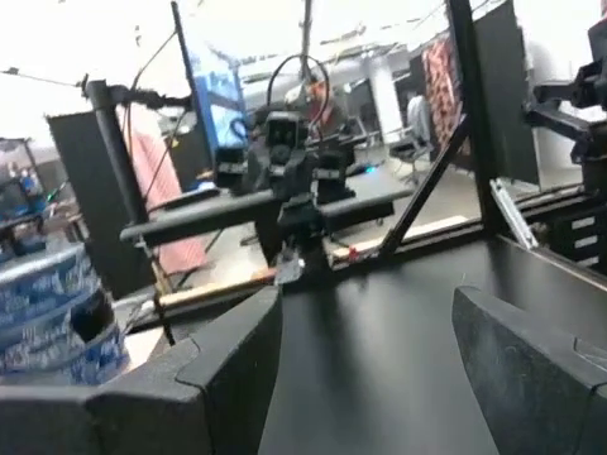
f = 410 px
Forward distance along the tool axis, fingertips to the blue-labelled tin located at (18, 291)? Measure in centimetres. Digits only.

12.8

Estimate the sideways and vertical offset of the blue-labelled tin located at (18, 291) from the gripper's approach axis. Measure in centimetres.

left 20.7, then down 6.6

